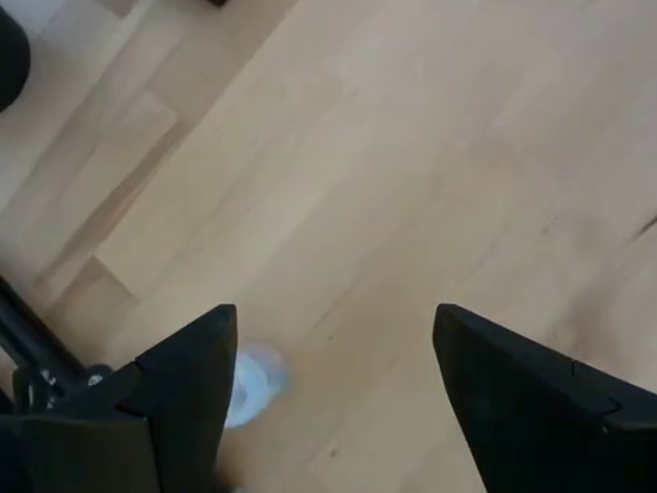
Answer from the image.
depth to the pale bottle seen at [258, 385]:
215 millimetres
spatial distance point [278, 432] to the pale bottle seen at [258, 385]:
67 millimetres
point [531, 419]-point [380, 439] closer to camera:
point [531, 419]
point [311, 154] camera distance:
277 millimetres
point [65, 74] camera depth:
303 millimetres
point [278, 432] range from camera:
266 millimetres
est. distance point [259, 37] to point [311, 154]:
86 millimetres
